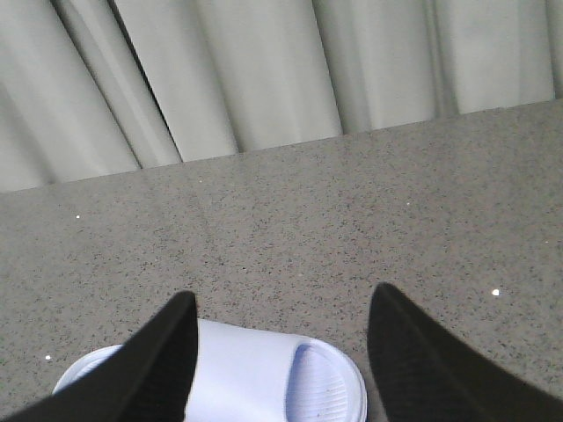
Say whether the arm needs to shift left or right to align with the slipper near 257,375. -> Left.
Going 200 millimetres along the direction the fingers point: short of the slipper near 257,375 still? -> No.
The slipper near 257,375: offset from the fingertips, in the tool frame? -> Left 17 millimetres, down 138 millimetres and forward 130 millimetres.
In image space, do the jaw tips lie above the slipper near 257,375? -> Yes.
